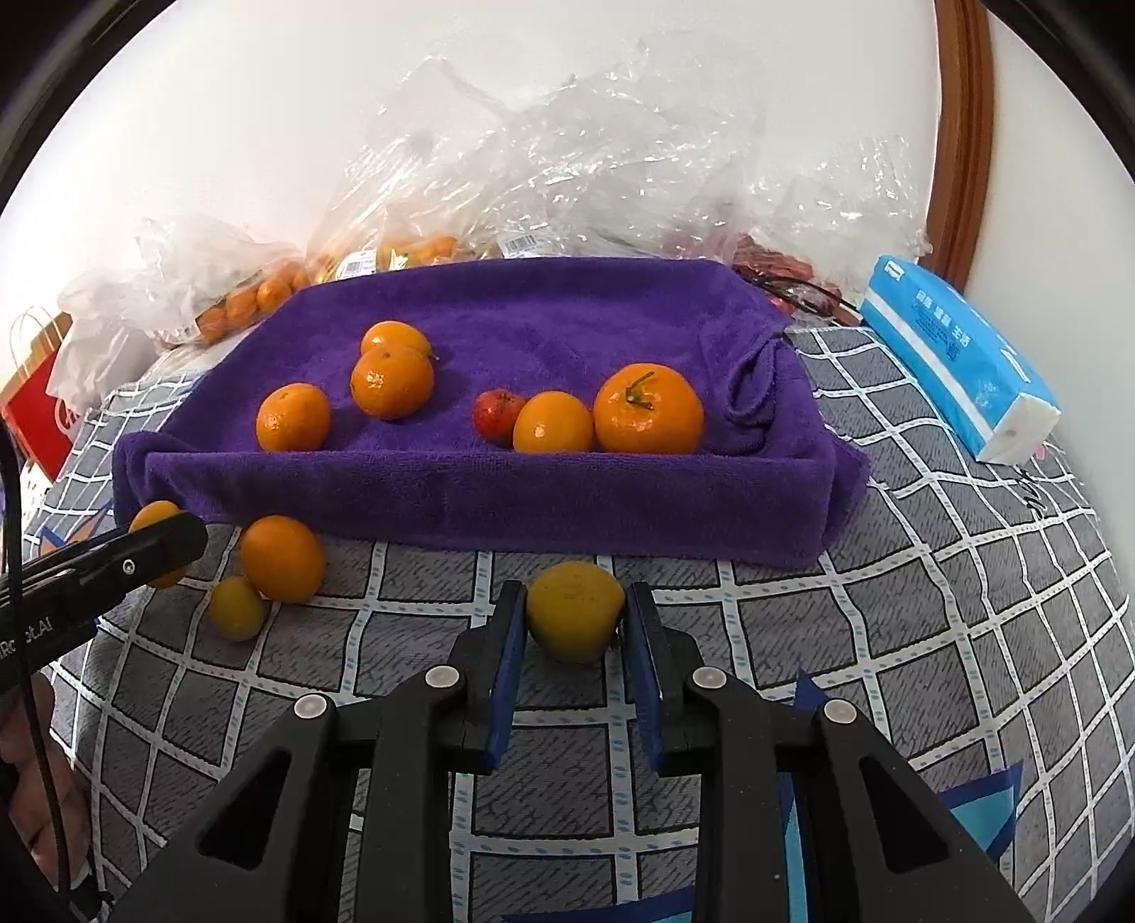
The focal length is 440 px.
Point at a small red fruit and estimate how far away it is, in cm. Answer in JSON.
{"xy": [498, 414], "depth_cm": 17.7}
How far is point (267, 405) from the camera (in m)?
0.172
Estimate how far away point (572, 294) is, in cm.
28.2
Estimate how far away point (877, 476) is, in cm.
17.3
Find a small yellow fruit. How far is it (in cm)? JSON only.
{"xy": [237, 608], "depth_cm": 11.7}
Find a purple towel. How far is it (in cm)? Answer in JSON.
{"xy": [567, 319], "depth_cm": 27.0}
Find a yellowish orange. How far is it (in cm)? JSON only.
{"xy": [574, 610], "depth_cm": 10.4}
